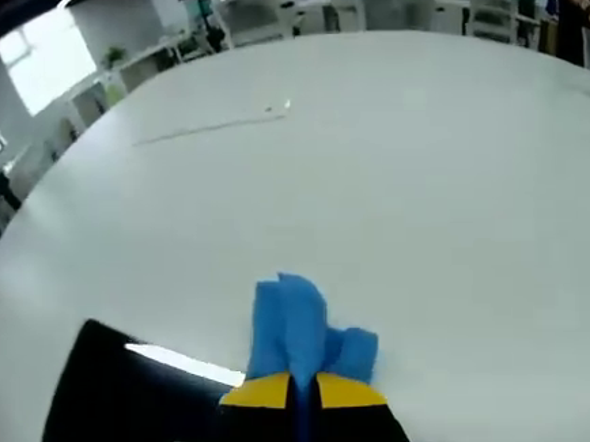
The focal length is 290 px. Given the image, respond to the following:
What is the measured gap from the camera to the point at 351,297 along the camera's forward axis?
0.184 metres

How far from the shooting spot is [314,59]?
0.570 m

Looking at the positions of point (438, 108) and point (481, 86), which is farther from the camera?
point (481, 86)

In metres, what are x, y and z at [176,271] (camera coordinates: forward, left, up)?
(0.231, 0.103, -0.042)

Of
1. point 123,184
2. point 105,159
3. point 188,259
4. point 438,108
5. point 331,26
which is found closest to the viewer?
point 188,259

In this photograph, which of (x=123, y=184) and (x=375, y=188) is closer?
(x=375, y=188)

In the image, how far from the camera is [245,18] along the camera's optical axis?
5.294 feet

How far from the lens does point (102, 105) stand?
349.8 centimetres

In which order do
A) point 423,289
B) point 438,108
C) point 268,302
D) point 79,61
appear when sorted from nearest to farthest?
1. point 268,302
2. point 423,289
3. point 438,108
4. point 79,61

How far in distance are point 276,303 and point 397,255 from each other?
4.39 inches

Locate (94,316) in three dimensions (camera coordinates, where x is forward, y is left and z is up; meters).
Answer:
(0.216, 0.194, -0.087)

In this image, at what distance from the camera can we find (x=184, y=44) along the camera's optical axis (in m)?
3.357

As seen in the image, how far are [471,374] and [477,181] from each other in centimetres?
17.7

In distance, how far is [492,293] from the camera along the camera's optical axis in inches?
6.29

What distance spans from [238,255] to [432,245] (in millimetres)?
153

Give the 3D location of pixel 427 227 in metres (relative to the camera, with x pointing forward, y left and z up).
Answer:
(0.209, -0.104, -0.004)

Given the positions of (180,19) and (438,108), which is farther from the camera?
(180,19)

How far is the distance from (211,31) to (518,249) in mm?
4389

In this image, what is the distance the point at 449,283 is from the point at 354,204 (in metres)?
0.103

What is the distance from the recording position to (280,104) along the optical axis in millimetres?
416

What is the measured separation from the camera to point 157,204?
12.08 inches

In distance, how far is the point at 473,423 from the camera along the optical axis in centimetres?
10.9

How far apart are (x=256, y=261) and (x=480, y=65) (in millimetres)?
606
